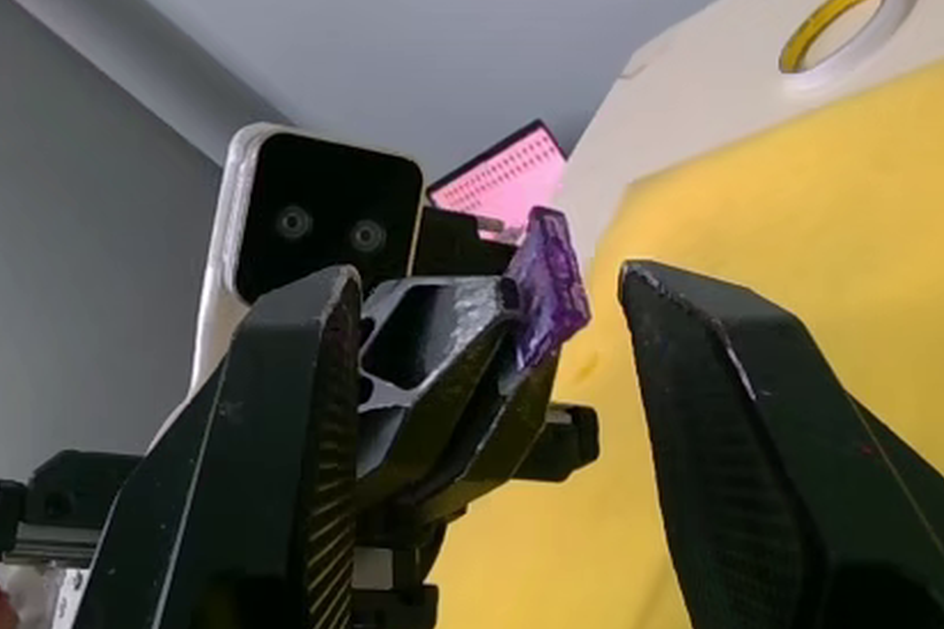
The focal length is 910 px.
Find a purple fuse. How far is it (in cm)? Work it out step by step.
Location: (545, 265)
Opposite edges: (536, 207), (555, 351)
Size in pixels = √((555 - 536)² + (351 - 207)²) = 145 px
True size ≈ 1.6 cm
Depth = focal length · true size / size in pixels = 910 · 1.6 / 145 = 10.0 cm
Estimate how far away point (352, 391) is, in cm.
9.0
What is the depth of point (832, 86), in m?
0.529
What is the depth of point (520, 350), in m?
0.100
